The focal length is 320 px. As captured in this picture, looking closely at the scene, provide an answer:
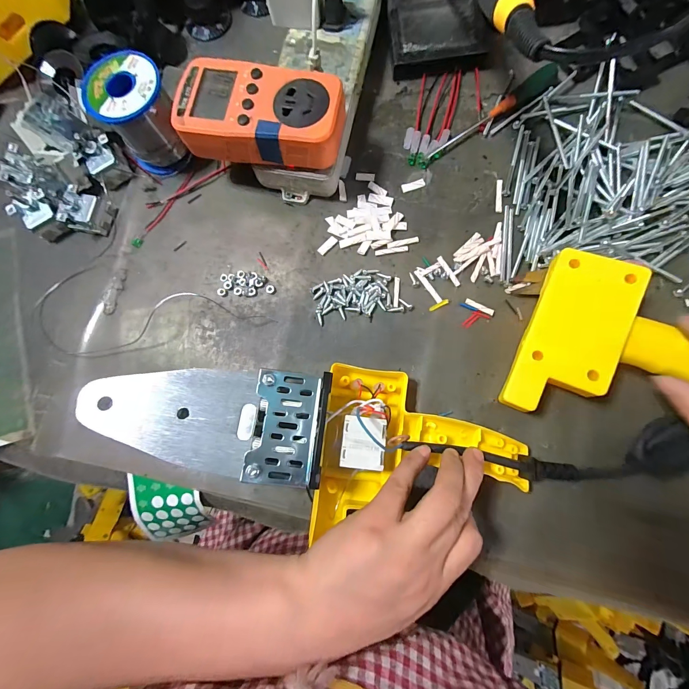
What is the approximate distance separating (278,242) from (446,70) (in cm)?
23.3

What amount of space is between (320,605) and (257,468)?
0.08 metres

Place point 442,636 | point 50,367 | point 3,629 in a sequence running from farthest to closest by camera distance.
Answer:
point 50,367, point 442,636, point 3,629

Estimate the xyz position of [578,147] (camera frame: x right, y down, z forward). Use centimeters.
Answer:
(20.1, -16.9, 27.7)

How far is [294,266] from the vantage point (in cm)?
28.9

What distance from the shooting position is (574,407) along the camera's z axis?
0.26 metres

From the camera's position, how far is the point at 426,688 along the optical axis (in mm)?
190

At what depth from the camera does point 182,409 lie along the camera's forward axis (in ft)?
0.71

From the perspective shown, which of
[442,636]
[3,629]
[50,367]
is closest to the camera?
[3,629]

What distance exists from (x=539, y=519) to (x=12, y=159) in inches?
21.30

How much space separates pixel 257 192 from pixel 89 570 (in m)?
0.30

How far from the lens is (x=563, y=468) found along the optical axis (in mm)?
232

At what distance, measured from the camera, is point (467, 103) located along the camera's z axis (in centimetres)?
30.4

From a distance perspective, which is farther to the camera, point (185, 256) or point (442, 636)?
point (185, 256)

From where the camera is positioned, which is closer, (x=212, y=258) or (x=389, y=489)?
(x=389, y=489)

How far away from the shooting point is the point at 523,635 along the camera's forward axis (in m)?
0.85

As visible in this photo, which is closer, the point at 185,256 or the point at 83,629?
the point at 83,629

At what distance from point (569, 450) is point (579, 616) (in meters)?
0.78

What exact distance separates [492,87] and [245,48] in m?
0.25

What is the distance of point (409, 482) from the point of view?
0.21 m

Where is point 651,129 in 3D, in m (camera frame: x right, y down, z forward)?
(0.274, -0.192, 0.287)

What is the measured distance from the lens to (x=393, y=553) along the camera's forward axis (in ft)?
0.59

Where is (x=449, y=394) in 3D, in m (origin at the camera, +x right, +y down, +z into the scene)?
(0.085, 0.041, 0.262)
